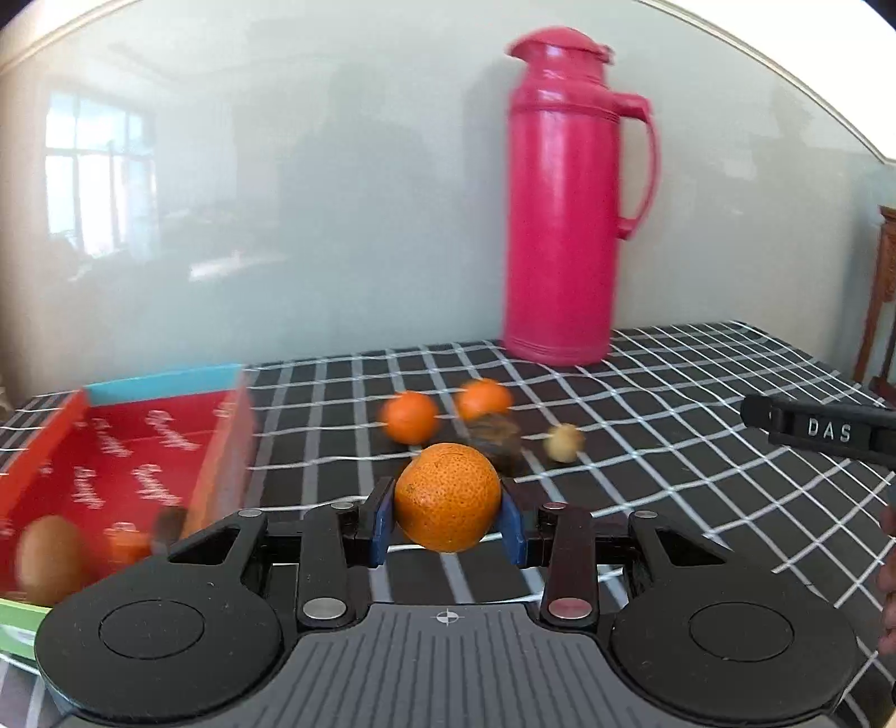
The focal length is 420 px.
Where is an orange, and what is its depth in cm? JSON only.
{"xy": [446, 502], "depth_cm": 11.5}
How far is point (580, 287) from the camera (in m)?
0.414
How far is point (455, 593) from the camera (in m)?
0.189
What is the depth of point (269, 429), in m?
0.326
